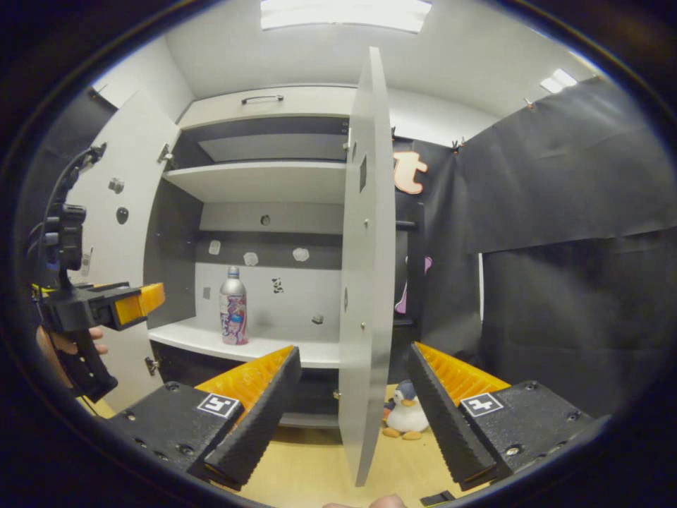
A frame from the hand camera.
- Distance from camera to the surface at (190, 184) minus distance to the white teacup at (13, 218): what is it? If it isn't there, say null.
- null
- what depth is the toy penguin at
If it isn't there, say null.
- ~429 mm
